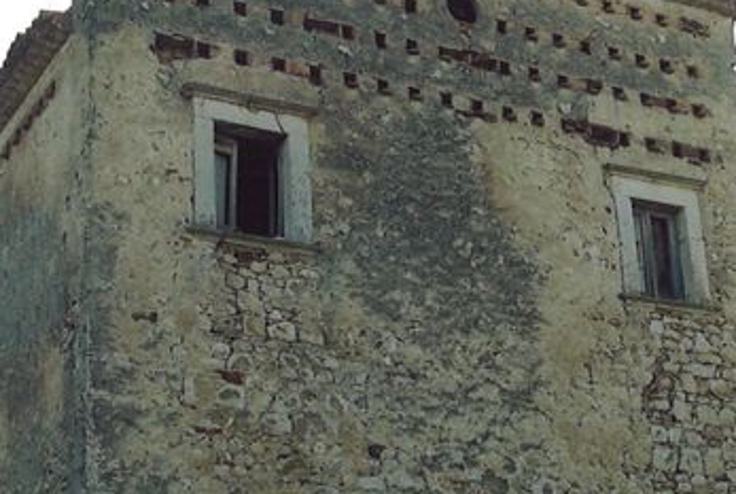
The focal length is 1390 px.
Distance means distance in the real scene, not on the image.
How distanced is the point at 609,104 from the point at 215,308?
4.66 m

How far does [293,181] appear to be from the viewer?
11378 millimetres

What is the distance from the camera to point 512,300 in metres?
12.0

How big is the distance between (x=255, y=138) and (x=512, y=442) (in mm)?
3289

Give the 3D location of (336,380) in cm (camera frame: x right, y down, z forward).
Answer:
(-25, 105, 1092)

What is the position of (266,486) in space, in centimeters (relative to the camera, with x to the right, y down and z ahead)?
(-77, 180, 1036)

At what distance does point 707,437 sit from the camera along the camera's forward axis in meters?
12.4

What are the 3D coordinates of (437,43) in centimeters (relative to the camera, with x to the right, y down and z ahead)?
(62, -181, 1257)

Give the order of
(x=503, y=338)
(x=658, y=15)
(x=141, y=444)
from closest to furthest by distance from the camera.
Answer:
(x=141, y=444)
(x=503, y=338)
(x=658, y=15)

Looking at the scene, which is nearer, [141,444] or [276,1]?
[141,444]

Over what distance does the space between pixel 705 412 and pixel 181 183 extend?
5.13 m

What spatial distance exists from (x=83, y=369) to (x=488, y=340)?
11.4 feet

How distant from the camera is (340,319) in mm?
11110

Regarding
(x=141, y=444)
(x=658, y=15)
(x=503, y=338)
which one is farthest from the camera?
(x=658, y=15)

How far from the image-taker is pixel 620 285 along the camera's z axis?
41.1ft

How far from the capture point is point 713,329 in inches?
505

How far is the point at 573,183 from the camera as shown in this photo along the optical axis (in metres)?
12.7

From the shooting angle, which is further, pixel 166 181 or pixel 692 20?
pixel 692 20

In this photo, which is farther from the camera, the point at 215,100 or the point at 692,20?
the point at 692,20

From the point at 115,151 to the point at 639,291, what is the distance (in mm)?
4915

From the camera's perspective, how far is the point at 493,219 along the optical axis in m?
12.2

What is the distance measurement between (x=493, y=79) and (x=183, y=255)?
3.60 m

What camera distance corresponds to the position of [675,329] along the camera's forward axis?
12.6m
